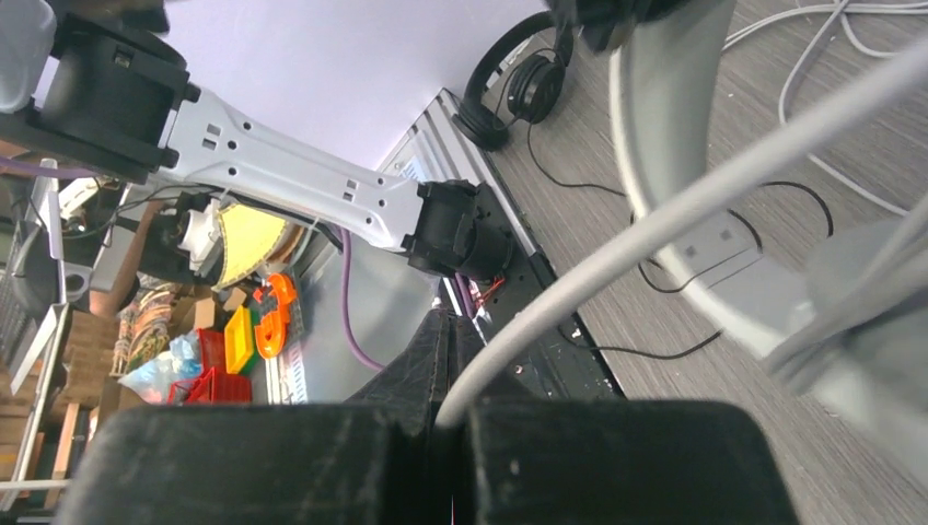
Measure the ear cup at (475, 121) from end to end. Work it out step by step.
Physical span ~ 6.9 cm
Opposite edges: (460, 107), (502, 146)
Span in pixels = sqrt((502 - 460)**2 + (146 - 107)**2) = 57 px
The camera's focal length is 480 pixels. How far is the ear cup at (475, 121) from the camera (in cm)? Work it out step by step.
Distance = focal length * physical span / span in pixels = 480 * 6.9 / 57 = 58.1 cm
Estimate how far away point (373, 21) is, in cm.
61.1
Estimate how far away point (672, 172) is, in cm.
17.3
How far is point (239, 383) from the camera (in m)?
2.729
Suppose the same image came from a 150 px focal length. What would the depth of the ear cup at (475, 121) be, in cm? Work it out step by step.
Distance = focal length * physical span / span in pixels = 150 * 6.9 / 57 = 18.2 cm
